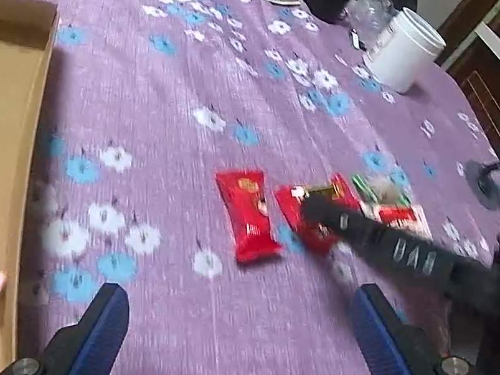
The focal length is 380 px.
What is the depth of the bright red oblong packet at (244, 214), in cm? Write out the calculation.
True size ≈ 2.4 cm
Endpoints: (230, 218), (267, 209)
Size in the image = √((267 - 230)² + (218 - 209)²) = 38 px
Distance = focal length · true size / size in the image = 380 · 2.4 / 38 = 24.0 cm
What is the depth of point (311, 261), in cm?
26.0
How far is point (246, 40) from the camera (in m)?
0.41
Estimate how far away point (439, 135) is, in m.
0.51
